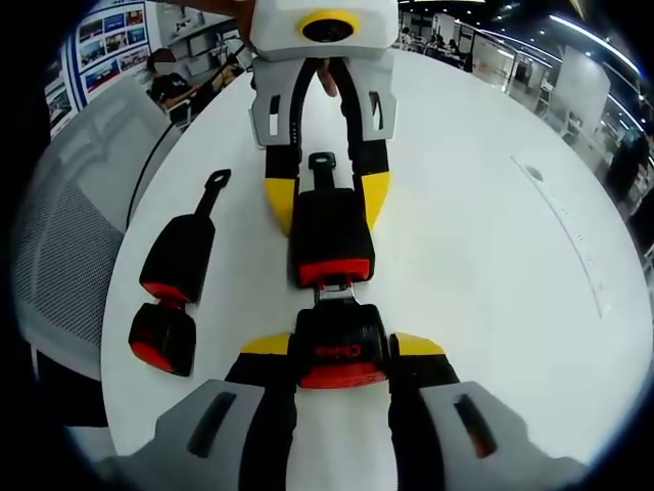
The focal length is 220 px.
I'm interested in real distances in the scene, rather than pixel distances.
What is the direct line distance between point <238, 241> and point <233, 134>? 21.6 cm.
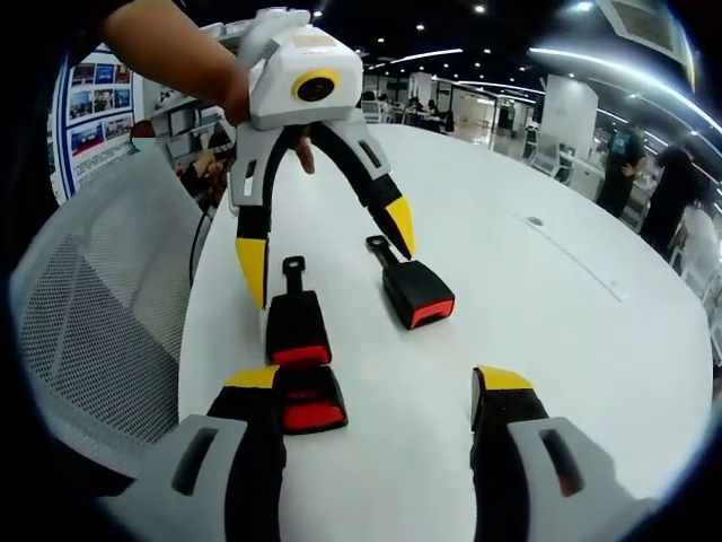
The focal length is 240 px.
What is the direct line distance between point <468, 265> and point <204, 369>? 33.9 cm.
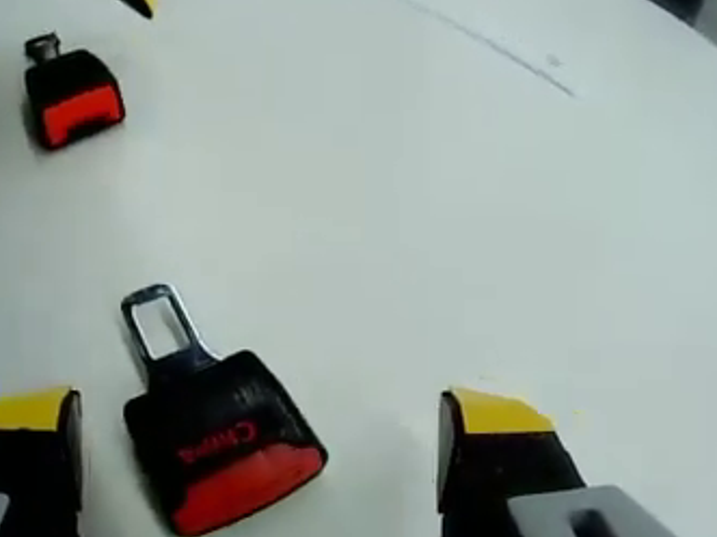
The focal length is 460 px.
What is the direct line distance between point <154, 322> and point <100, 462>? 6.3 cm.
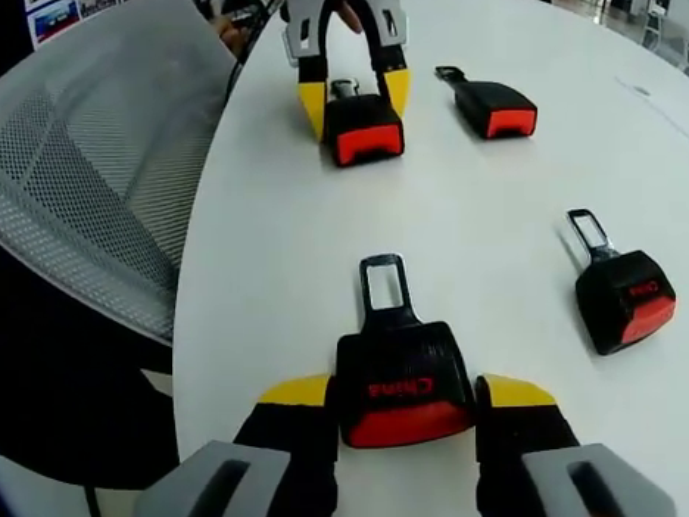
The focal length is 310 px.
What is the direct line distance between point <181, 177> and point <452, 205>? 23.3 cm.
